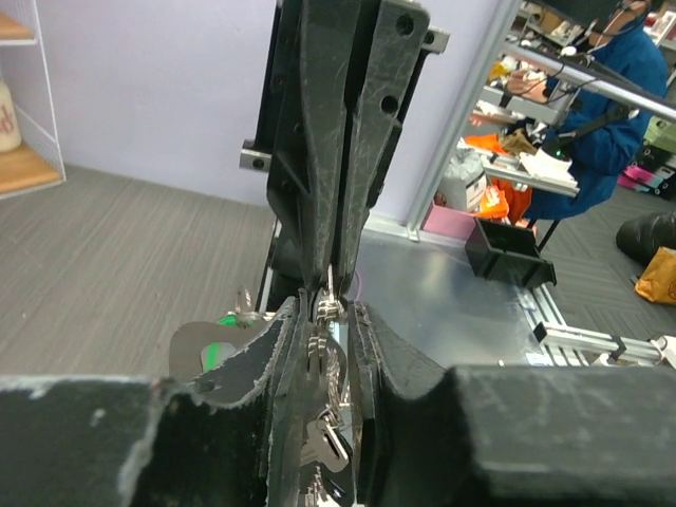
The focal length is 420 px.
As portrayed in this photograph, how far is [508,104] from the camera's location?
33.66 inches

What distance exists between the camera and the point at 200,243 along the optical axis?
72.8cm

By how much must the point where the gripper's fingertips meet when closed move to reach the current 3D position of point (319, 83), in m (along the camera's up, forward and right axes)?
(0.087, 0.016, -0.004)

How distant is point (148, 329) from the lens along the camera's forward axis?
566 millimetres

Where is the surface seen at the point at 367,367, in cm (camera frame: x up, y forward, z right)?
(-2.2, 8.2, 0.6)

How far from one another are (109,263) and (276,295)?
0.263 metres

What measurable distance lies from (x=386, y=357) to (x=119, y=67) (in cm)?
82.4

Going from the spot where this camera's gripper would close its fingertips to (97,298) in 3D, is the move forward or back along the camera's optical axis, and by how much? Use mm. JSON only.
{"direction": "forward", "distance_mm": 432}

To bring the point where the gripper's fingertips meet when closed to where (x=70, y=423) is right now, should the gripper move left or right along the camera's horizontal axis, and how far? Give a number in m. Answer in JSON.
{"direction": "left", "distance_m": 0.017}

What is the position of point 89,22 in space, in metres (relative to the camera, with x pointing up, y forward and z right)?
(0.384, 0.676, -0.412)

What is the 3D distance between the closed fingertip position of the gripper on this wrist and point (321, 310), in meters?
0.012

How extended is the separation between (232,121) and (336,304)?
704 millimetres

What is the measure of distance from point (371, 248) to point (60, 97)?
0.645 meters

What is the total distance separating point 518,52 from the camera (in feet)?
2.599

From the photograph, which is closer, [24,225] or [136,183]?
[24,225]

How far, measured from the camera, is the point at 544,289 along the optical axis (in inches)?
34.59

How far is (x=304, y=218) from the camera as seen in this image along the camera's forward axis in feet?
0.580

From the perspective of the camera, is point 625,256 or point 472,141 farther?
point 625,256

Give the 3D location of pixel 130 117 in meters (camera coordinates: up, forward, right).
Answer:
(0.260, 0.775, -0.393)

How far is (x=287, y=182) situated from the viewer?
0.206 meters

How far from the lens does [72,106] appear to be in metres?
0.762

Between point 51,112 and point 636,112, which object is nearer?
point 51,112

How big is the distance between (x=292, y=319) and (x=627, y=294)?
305.4 cm

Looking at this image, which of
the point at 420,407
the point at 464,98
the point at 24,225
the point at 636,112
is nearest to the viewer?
the point at 420,407

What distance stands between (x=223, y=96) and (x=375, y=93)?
2.166 feet

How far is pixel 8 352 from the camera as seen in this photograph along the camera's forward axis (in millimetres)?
491

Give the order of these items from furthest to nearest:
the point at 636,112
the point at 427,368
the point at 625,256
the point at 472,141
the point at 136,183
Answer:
1. the point at 625,256
2. the point at 472,141
3. the point at 636,112
4. the point at 136,183
5. the point at 427,368
